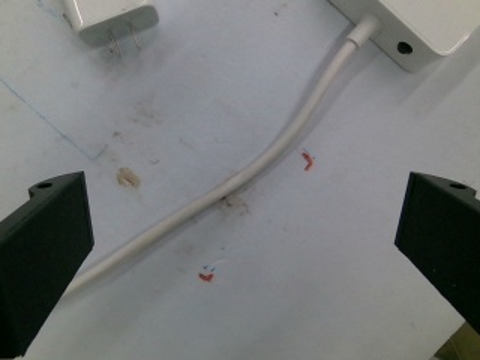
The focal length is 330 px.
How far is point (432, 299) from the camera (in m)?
0.207
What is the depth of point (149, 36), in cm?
20.2
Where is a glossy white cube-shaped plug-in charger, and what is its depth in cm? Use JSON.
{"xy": [105, 20], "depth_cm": 17.7}
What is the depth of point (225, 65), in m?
0.202
